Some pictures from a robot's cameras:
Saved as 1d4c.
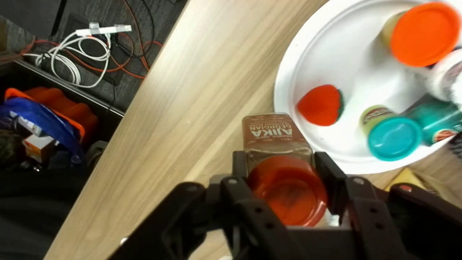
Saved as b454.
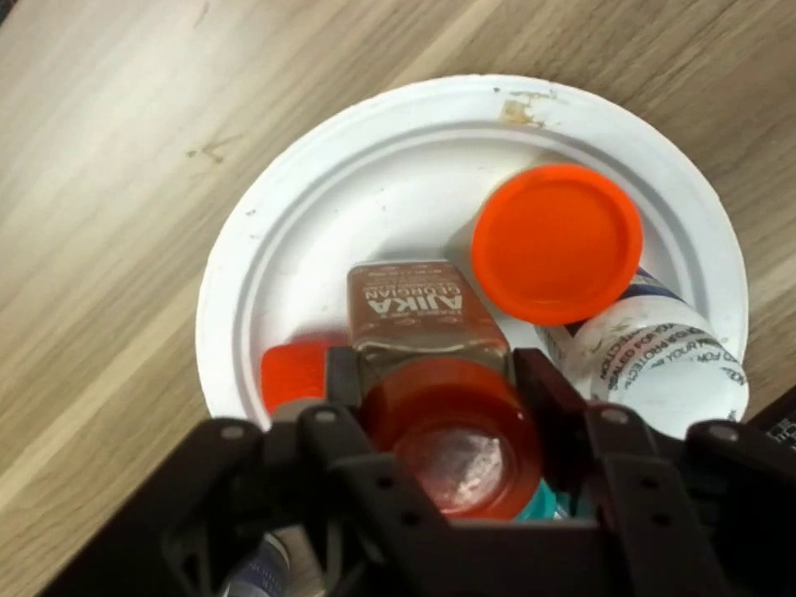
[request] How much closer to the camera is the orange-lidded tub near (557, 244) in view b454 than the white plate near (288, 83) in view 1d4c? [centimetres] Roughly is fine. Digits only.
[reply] 10
